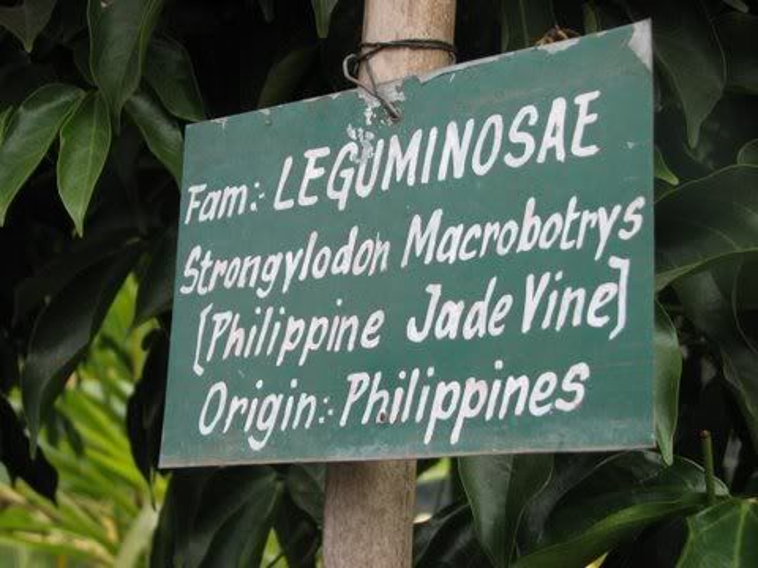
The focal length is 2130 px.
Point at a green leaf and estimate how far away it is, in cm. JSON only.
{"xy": [68, 333], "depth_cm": 151.2}
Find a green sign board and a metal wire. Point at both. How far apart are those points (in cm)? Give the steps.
Green sign board: at (422, 269), depth ≈ 111.6 cm
Metal wire: at (375, 49), depth ≈ 123.2 cm
Gap across the image ≈ 13.0 cm
Depth gap = 123.2 - 111.6 = 11.6 cm
Straight-line distance = √(gap across the image² + depth gap²) = √(13.0² + 11.6²) = 17.4 cm
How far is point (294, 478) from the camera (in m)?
1.619
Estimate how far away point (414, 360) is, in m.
1.102
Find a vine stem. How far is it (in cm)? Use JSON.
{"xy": [708, 466], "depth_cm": 125.1}
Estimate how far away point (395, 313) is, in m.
1.117
